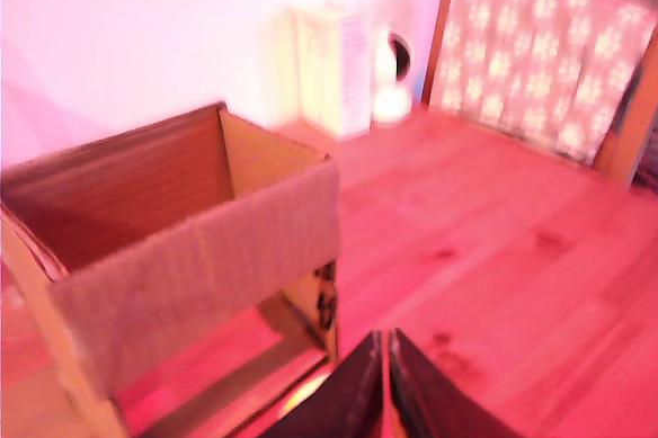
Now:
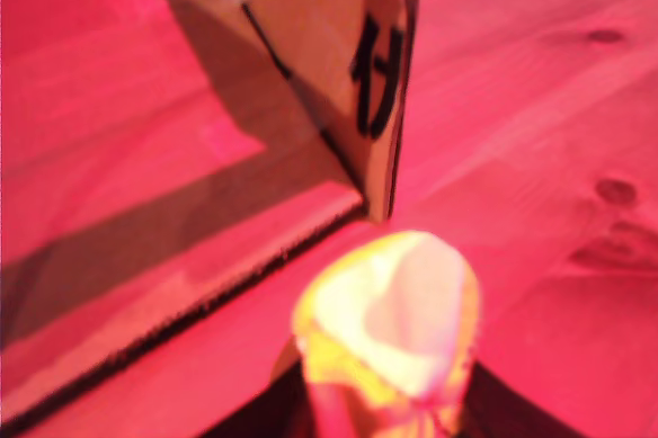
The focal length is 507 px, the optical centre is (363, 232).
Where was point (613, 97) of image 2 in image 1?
[445, 288]
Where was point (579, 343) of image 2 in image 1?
hidden
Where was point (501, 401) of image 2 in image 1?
on the gripper
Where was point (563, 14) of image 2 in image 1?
[425, 242]
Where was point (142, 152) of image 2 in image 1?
[225, 342]
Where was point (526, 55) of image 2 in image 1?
[404, 269]
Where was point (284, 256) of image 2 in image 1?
[293, 382]
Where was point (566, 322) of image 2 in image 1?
hidden
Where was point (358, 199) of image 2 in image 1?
[324, 353]
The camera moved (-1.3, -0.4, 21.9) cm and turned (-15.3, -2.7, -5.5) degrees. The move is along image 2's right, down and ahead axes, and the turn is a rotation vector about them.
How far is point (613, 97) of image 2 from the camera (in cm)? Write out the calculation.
In image 1: (445, 288)
Lens distortion: small
Without the rotation = (445, 288) rotated by (15.3, 2.7, 5.5) degrees = (471, 161)
Disparity in x = 471 - 613 = -142 px
Pixels from centre = 471 - 363 = 108 px
Depth = (focal length × move right - pixels from centre × move ahead) / disparity = (507 × (-1.3) - 108 × 21.9) / (-142) = (-659.1 - 2365.2) / (-142) = -3024.3 / (-142) = 21.3 cm
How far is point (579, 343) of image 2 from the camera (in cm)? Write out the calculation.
In image 1: hidden, so can't triangulate
Depth ≈ 14.4 cm
